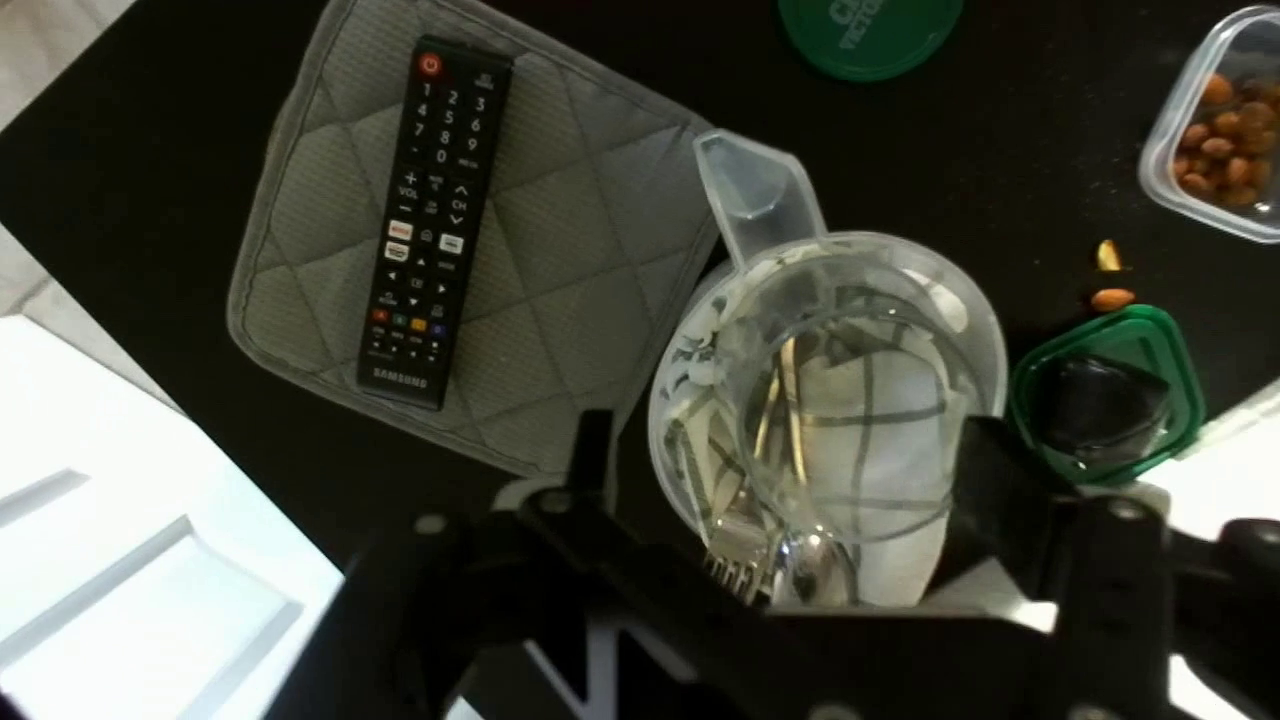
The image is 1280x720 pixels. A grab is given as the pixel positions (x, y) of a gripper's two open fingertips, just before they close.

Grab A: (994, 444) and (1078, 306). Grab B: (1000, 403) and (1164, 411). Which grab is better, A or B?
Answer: B

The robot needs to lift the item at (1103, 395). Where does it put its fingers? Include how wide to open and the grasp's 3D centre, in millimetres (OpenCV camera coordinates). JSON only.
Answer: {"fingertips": [[1000, 427], [1172, 369]], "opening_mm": 86, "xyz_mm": [220, 19, 367]}

